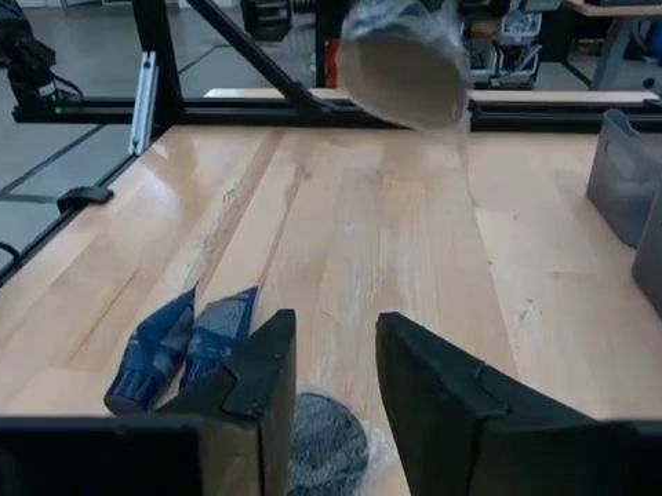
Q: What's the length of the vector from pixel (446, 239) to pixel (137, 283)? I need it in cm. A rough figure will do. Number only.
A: 28
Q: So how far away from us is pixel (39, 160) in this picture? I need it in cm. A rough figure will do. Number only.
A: 246
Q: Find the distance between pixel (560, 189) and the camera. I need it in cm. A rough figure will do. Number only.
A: 50
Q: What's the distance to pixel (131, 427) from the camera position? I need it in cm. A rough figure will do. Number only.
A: 3
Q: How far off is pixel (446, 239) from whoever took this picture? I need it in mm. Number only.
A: 421
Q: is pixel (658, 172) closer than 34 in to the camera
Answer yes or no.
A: Yes
